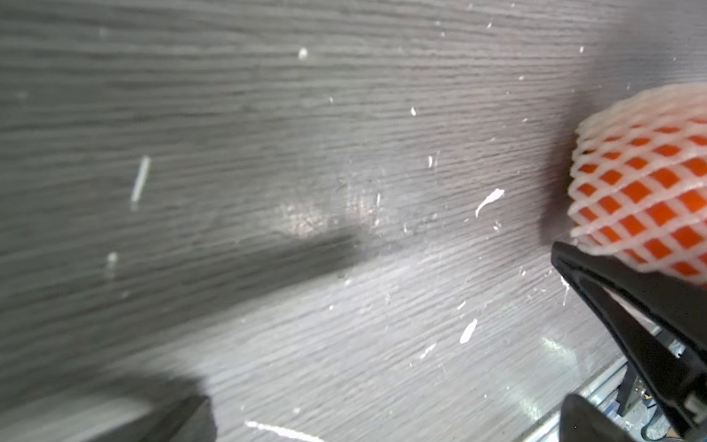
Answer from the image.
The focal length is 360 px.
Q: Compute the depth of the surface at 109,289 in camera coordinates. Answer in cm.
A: Looks like 7.7 cm.
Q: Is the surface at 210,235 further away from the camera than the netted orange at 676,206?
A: Nope.
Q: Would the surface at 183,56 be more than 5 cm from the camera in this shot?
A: Yep.
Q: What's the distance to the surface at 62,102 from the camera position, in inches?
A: The surface at 62,102 sits about 2.5 in away.
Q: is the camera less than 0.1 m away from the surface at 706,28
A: Nope.
